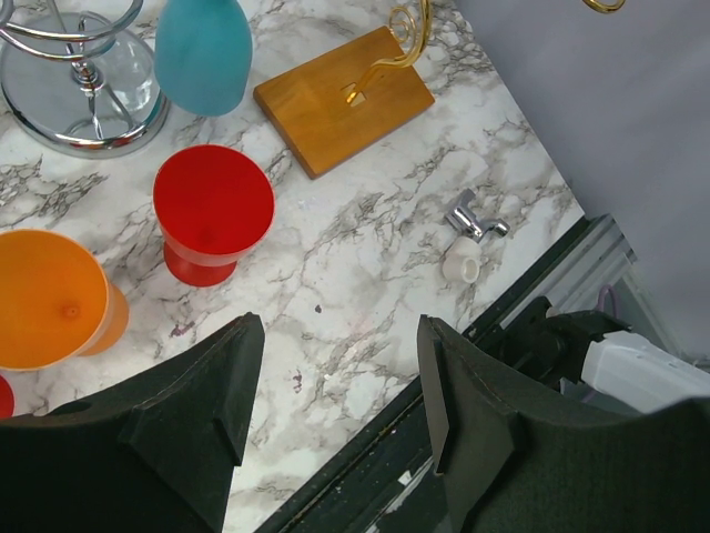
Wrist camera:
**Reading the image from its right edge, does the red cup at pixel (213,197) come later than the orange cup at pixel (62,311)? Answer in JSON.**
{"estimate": "no"}

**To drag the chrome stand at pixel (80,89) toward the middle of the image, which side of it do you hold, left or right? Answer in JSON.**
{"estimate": "right"}

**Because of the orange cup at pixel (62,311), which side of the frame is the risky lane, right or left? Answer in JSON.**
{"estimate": "left"}

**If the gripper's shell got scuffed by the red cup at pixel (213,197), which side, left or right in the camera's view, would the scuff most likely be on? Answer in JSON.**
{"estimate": "left"}

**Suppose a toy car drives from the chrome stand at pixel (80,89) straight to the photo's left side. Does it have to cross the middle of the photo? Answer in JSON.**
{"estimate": "no"}

